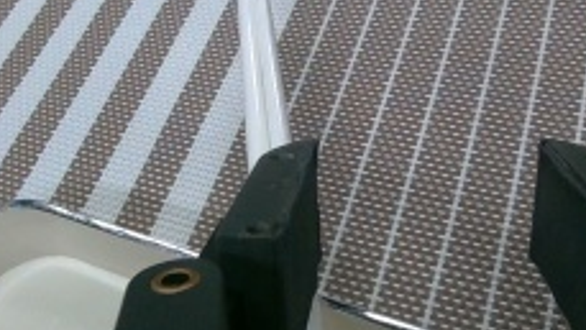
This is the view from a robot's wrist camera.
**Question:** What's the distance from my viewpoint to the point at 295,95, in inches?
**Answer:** 6.2

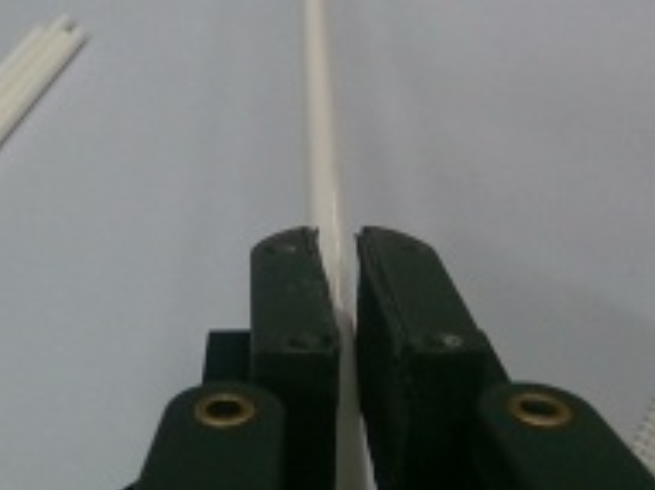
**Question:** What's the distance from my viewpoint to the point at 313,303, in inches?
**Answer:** 3.4

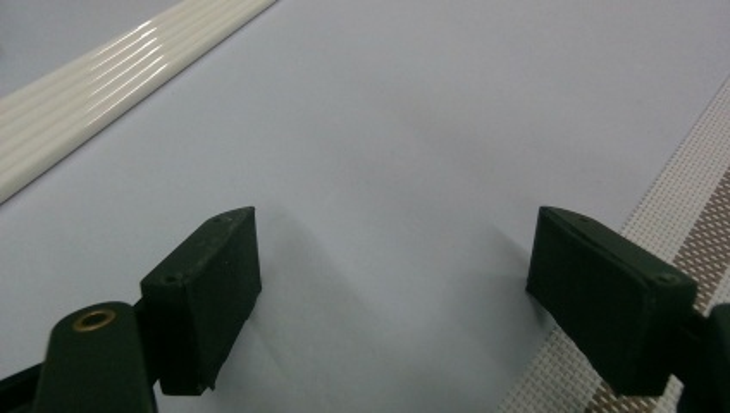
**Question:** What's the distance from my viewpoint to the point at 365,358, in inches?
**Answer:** 3.6

